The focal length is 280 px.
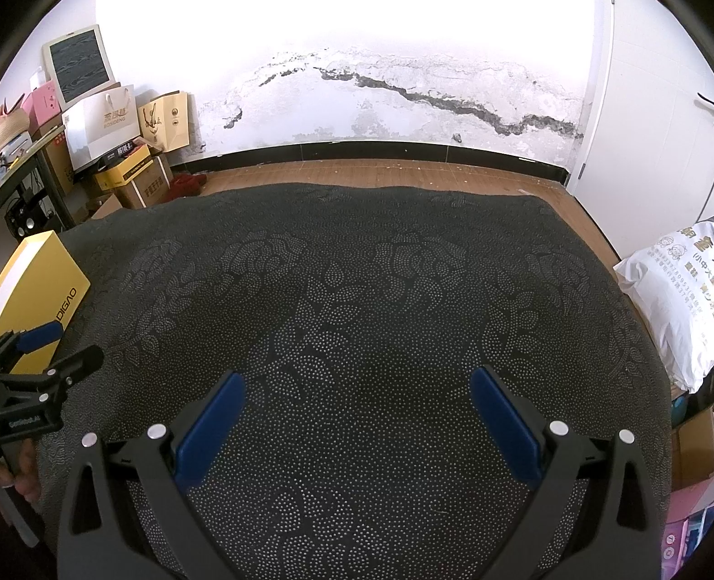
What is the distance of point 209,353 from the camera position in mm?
202

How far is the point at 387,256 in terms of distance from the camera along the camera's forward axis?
265 millimetres

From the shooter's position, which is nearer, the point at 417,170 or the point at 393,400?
the point at 393,400

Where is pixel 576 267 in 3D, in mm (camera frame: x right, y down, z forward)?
(260, -27, 252)

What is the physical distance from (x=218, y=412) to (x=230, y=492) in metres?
0.112

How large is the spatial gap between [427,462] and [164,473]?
0.153 meters

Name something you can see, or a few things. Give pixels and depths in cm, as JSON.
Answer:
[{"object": "dark cloth", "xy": [358, 291], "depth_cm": 23.9}]

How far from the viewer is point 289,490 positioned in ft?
0.453

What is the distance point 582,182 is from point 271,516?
6.069 feet

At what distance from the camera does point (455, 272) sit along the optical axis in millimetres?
249

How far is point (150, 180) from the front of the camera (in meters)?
1.095

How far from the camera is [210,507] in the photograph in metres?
0.124

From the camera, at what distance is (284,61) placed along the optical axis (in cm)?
99.5

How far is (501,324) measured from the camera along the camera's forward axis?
210 millimetres

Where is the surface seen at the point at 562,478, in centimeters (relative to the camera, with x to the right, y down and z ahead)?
(5.0, 4.6, 4.1)

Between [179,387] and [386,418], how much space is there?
16.5 centimetres

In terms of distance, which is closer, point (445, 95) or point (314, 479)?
point (314, 479)

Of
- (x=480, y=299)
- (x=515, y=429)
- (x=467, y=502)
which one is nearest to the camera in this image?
(x=515, y=429)
